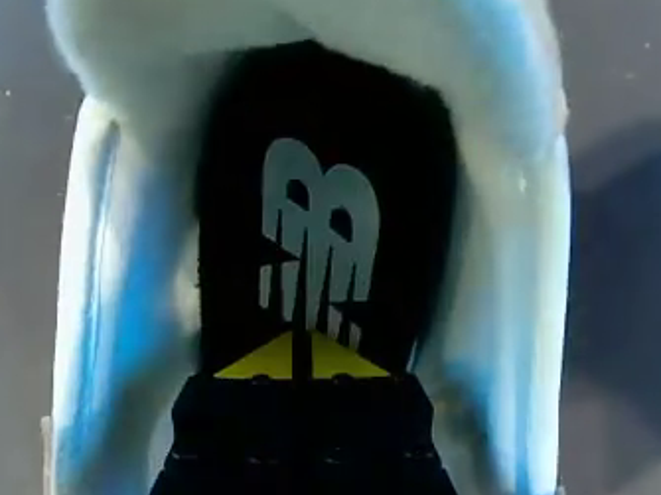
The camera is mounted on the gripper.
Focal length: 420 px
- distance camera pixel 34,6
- 13.5 centimetres.
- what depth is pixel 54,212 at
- 14.9 centimetres.
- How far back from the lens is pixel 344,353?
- 10.0 centimetres.
